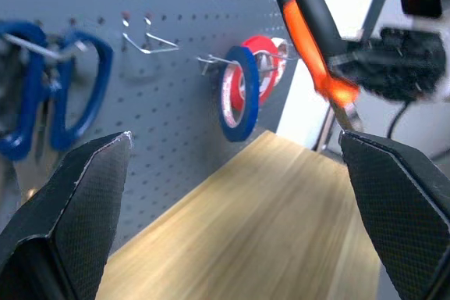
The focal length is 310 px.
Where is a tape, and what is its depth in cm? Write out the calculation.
Location: (242, 125)
Edges: (238, 46), (238, 141)
Size in pixels = 141 - 46 = 95 px
Real size ≈ 11.3 cm
Depth = focal length * real size / size in pixels = 310 * 11.3 / 95 = 36.9 cm
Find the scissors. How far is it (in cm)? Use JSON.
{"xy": [47, 79], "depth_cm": 17.5}
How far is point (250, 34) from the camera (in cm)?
43.8
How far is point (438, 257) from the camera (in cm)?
6.0
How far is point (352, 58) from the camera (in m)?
0.233
